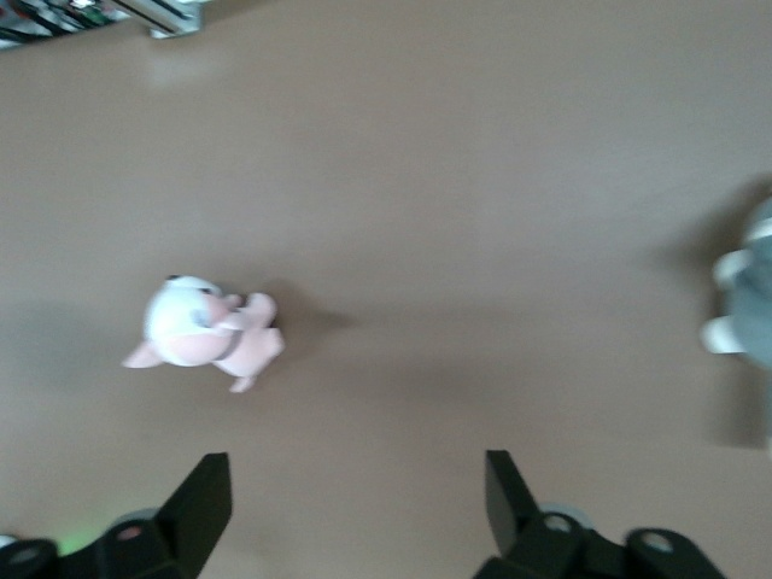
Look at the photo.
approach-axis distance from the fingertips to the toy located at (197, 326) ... 38.1 cm
